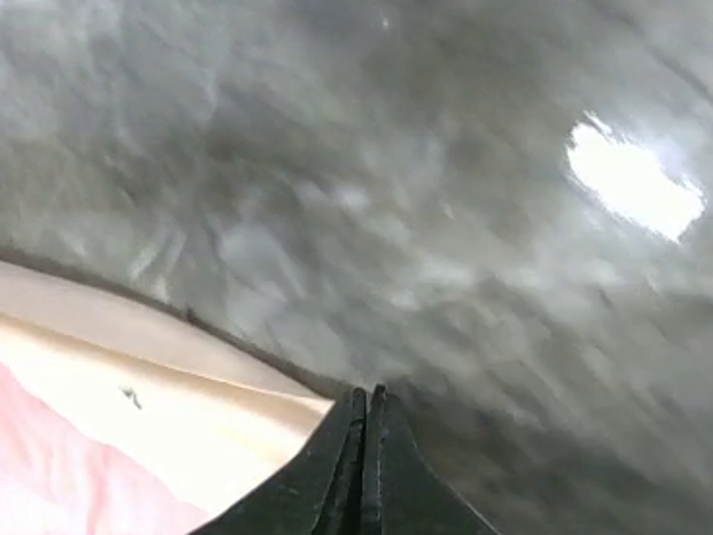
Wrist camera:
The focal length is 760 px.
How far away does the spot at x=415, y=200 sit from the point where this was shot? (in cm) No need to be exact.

The spot at x=415, y=200 sits about 13 centimeters away.

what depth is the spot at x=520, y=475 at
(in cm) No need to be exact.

Roughly 13 centimeters.

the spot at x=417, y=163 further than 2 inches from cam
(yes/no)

yes

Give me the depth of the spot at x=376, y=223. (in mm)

About 141 millimeters.

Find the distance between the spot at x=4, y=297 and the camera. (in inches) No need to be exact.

It's about 9 inches away.

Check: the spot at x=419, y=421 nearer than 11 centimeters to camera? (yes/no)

no

